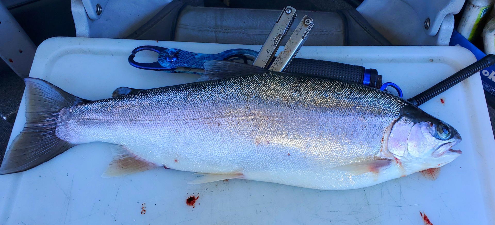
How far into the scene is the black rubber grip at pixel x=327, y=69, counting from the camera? roughly 12.7 inches
